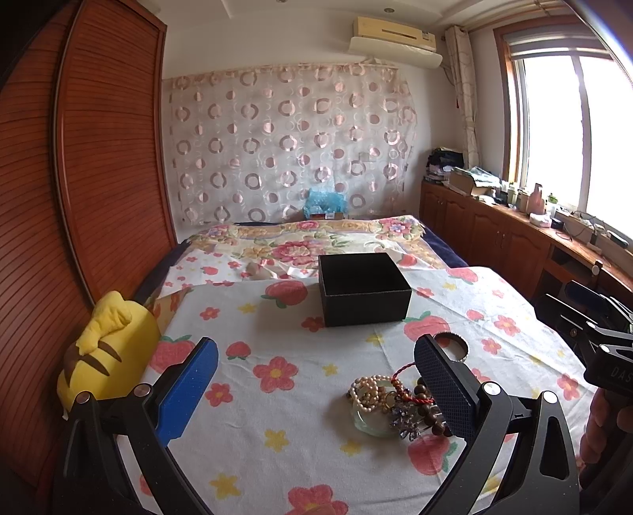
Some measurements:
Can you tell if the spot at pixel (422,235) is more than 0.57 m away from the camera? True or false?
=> true
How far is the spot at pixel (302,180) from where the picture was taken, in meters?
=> 2.07
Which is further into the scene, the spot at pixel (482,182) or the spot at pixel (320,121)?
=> spot at pixel (320,121)
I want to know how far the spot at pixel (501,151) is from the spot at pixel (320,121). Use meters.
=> 1.59
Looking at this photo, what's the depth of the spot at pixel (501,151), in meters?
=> 1.41
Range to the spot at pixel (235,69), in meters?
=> 1.49
